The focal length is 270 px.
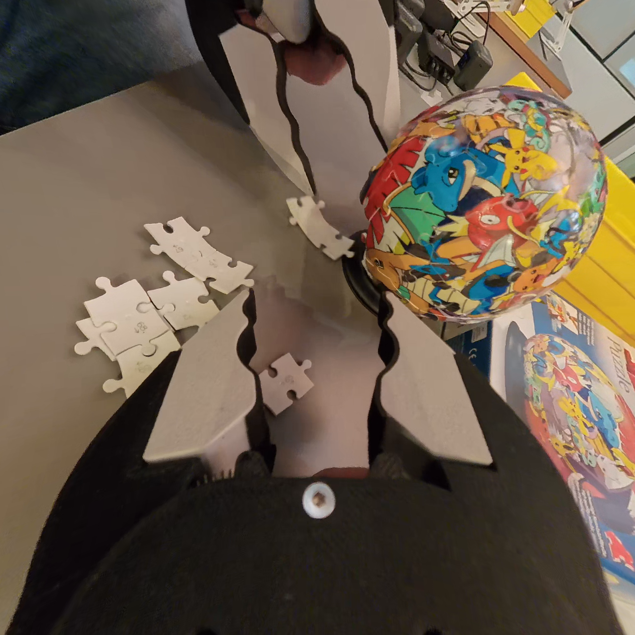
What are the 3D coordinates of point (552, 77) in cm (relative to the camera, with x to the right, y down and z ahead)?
(101.2, -103.2, 114.6)

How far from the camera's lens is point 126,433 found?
0.065 m

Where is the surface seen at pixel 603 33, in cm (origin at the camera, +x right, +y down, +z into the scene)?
(330.9, -328.6, 307.9)

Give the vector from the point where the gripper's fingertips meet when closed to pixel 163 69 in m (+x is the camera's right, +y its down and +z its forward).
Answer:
(-0.149, -0.224, 0.104)

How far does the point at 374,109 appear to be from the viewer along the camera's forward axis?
0.151 m

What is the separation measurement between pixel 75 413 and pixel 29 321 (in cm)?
4.5

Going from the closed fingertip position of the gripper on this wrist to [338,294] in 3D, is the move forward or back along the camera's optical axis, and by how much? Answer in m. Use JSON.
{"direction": "forward", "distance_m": 0.044}

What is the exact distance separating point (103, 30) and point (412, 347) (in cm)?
35.7

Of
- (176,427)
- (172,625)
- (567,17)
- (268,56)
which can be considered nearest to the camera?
(172,625)

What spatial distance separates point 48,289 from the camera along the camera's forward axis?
123mm

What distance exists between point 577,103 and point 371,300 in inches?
213.38

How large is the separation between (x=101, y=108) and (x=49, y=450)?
0.657 ft

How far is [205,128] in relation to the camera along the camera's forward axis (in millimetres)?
203

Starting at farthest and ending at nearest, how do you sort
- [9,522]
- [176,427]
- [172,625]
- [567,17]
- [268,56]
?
1. [567,17]
2. [268,56]
3. [9,522]
4. [176,427]
5. [172,625]

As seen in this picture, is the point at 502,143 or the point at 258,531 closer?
the point at 258,531

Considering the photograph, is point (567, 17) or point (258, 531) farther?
point (567, 17)

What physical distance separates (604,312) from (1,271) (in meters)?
0.446

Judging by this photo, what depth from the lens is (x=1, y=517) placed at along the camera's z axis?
0.302 feet

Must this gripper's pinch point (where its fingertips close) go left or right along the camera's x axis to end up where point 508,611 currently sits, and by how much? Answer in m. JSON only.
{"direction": "right", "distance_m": 0.027}

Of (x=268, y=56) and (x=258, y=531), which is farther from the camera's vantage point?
(x=268, y=56)

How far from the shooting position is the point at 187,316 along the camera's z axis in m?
0.142

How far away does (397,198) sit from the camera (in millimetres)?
130

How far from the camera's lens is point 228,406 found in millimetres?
71

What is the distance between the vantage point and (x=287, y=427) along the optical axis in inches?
5.70

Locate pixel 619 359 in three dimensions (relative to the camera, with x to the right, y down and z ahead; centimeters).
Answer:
(25.3, 3.5, 22.4)

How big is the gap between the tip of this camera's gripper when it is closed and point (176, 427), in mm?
102

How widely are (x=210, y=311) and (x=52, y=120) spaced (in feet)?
0.475
